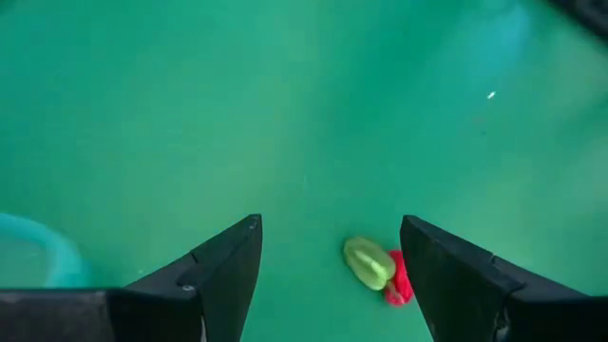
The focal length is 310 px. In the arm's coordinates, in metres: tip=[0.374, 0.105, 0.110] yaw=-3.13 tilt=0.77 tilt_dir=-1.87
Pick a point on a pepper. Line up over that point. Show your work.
Pepper: pixel (381, 269)
Where the gripper would land: (273, 262)
Offset right in the picture ≈ 0.075 m
Offset up in the picture ≈ -0.005 m
Picture right, in the arm's axes = (cos(yaw), sin(yaw)) = (cos(-3.13), sin(-3.13)) = (-1.000, -0.012)
Picture up, in the arm's axes = (-sin(yaw), cos(yaw)) = (0.012, -1.000)
Move = offset right * picture right + offset up * picture up = 0.075 * (-1.000, -0.012) + (-0.005) * (0.012, -1.000) = (-0.075, 0.004) m
Target = tip + move = (0.374, 0.105) + (-0.075, 0.004) = (0.299, 0.109) m
Length of the move = sqrt((-0.075)^2 + 0.004^2) = 0.075 m
Lined up before moving (within 0.02 m)? 0.075 >= 0.02, so no
